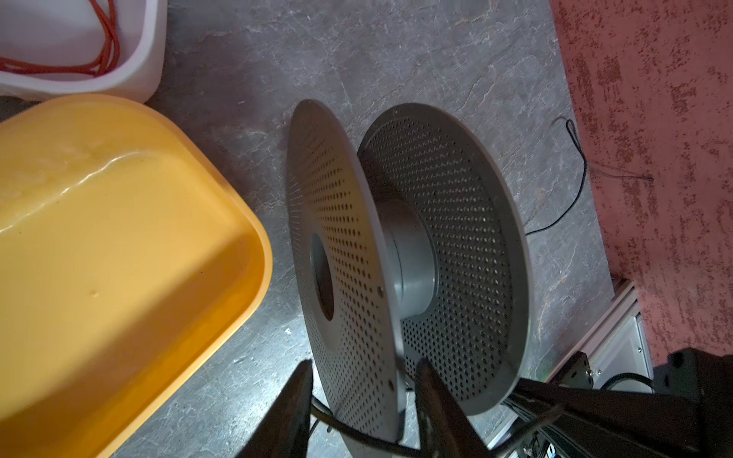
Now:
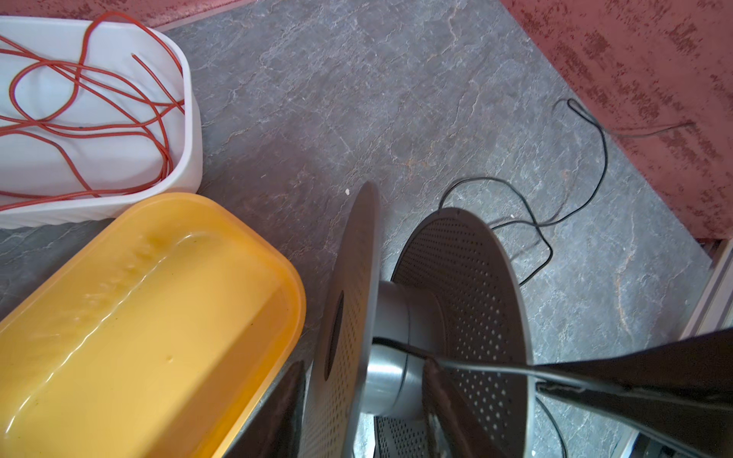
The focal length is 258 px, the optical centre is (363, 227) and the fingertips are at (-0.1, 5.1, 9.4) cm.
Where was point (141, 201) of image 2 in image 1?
[68, 95]
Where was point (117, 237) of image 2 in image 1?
[29, 135]
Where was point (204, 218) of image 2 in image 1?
[155, 137]
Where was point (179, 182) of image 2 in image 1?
[128, 83]
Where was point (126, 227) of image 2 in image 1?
[44, 125]
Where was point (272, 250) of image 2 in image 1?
[235, 196]
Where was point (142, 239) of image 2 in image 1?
[67, 144]
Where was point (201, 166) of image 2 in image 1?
[161, 64]
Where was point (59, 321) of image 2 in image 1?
out of view
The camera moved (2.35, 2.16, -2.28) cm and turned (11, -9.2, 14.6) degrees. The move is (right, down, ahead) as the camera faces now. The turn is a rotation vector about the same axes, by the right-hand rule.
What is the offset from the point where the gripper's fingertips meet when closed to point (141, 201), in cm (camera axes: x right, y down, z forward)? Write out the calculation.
Match in image 1: (68, 95)
Lens distortion: small, but non-square pixels can throw off triangulation
Depth ≈ 20.4 cm
Right of the camera ≈ -17.6 cm
Down from the camera ≈ -1.9 cm
Offset = (right, down, depth) − fingertips = (-17.6, -1.9, 20.4) − (-0.1, 5.1, 9.4) = (-17.5, -7.0, 11.0) cm
Would the fingertips close on that exact spot? no
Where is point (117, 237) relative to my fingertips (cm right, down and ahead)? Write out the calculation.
Match in image 1: (29, 135)
Lens distortion: small, but non-square pixels can throw off triangulation
Depth ≈ 20.3 cm
Right of the camera = (x − centre x) × depth ÷ focal length = (117 − 363) × 20.3 ÷ 258 = -19.4 cm
Down from the camera = (y − centre y) × depth ÷ focal length = (237 − 227) × 20.3 ÷ 258 = 0.8 cm
Offset = (right, down, depth) − fingertips = (-19.4, 0.8, 20.3) − (-0.1, 5.1, 9.4) = (-19.3, -4.3, 10.9) cm
Would the fingertips close on that exact spot? no
